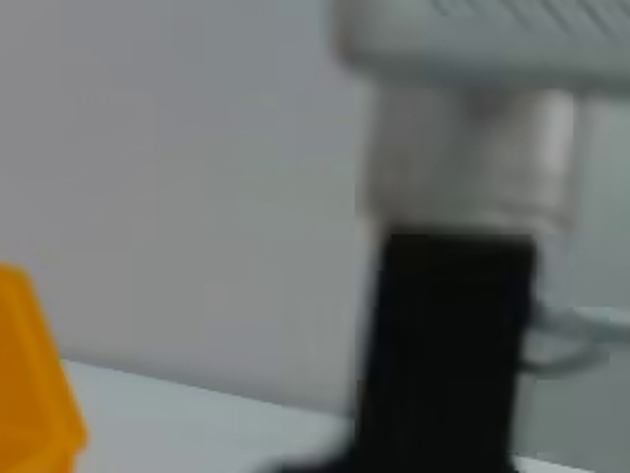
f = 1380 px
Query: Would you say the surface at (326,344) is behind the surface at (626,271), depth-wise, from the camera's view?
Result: no
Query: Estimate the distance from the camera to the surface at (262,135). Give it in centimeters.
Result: ~83.8 cm
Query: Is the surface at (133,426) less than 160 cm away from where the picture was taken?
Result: yes
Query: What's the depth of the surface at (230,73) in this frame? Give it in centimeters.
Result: ~83.7 cm
